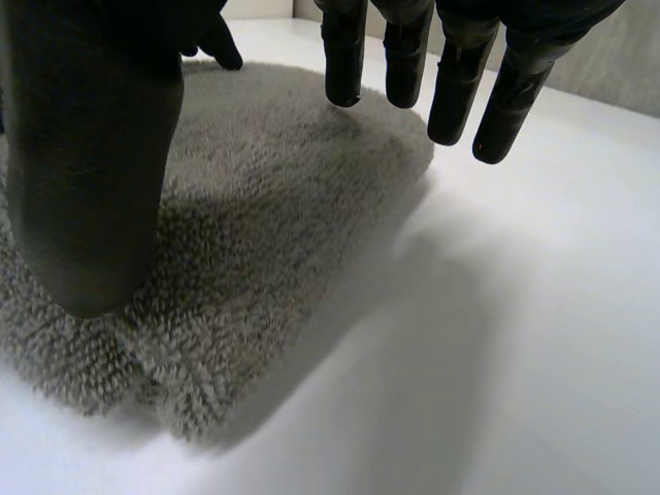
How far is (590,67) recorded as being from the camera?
0.538 metres

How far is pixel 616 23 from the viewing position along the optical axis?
1.667ft

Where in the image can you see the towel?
(269, 206)

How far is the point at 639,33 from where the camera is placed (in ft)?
1.624
